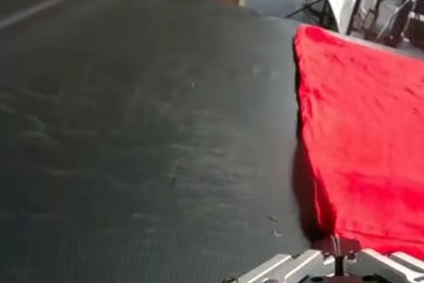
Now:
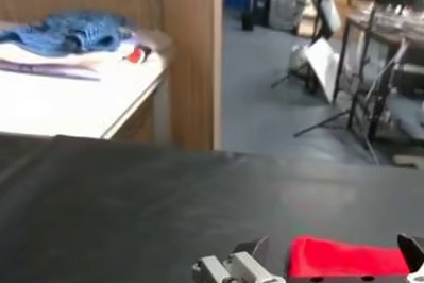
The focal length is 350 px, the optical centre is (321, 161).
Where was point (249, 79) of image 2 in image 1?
[263, 7]
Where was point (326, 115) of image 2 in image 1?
hidden
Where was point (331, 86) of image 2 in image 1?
[344, 24]
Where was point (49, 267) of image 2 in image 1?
[134, 40]
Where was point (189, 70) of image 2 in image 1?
out of view
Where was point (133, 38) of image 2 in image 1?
out of view
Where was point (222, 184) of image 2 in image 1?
[255, 27]
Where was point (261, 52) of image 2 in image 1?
out of view
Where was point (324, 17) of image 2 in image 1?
out of view
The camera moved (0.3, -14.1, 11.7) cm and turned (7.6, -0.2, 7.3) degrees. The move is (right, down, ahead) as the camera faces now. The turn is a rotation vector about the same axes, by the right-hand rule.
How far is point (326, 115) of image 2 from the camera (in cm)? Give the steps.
Same point in image 1: hidden, so can't triangulate
Depth by eye ≈ 282.5 cm
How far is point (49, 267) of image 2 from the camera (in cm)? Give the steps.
Same point in image 1: (134, 40)
Lens distortion: small
Without the rotation = (134, 40) rotated by (-7.6, 0.2, -7.3) degrees = (131, 113)
Parallax in y = 113 - 267 = -154 px
Pixels from centre = 113 - 161 = -48 px
Depth = (focal length * move down - pixels from centre * move ahead) / parallax = (350 * (-14.1) - (-48) * 11.7) / (-154) = (-4935 - (-561.6)) / (-154) = -4373.4 / (-154) = 28.4 cm
